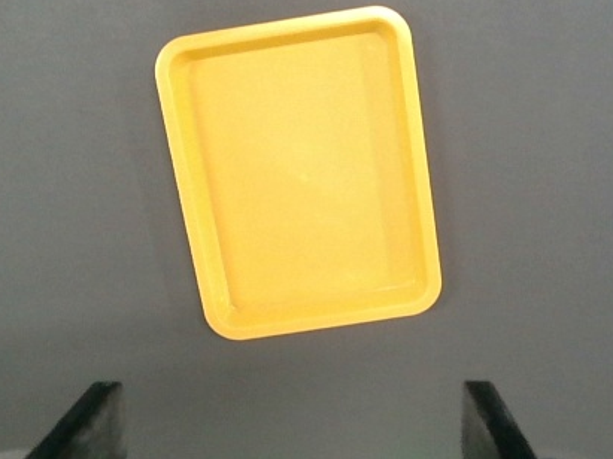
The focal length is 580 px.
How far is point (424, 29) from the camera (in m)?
0.610
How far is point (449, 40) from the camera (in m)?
0.612
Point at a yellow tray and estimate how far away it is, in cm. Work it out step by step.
Location: (294, 118)
Endpoints: (278, 22), (324, 327)
Apparent size = √((324 − 278)² + (327 − 22)²) = 308 px
True size ≈ 33.3 cm
Distance from the camera = focal length × true size ÷ apparent size = 580 × 33.3 ÷ 308 = 62.7 cm
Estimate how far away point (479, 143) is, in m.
0.633
